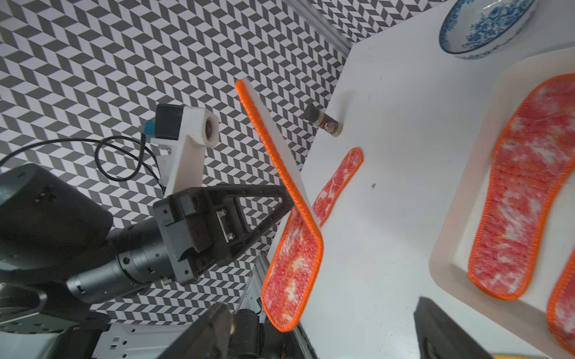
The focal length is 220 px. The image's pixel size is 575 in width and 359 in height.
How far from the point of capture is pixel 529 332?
18.4 centimetres

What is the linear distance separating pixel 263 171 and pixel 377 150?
1.240 ft

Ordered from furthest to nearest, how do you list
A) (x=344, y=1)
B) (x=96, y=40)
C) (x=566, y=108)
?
(x=344, y=1), (x=96, y=40), (x=566, y=108)

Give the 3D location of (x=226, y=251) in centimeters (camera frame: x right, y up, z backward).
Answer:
(-5.2, -5.9, -19.6)

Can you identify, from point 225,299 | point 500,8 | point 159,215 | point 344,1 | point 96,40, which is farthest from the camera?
point 225,299

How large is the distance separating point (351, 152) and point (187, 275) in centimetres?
40.6

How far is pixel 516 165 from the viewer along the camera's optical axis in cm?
22.8

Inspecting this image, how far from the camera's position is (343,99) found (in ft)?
2.00

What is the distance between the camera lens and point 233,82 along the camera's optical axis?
0.62 meters

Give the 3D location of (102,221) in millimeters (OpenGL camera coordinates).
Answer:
(-166, -36, -213)

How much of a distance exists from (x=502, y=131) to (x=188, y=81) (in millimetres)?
632

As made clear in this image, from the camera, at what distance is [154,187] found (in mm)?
603

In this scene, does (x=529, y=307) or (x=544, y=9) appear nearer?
(x=529, y=307)

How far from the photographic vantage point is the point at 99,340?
0.40 meters

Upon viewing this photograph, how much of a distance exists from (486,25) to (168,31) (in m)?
0.63

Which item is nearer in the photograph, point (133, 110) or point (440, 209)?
point (440, 209)

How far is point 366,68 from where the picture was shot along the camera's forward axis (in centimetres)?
56.3

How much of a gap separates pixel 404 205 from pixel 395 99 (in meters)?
0.22

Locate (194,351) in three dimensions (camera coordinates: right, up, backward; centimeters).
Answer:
(-3.2, -5.6, -7.9)

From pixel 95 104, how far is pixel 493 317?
2.480 feet

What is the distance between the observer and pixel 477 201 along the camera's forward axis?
257 millimetres

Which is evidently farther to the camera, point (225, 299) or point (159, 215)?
point (225, 299)

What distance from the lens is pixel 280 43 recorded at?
646 mm
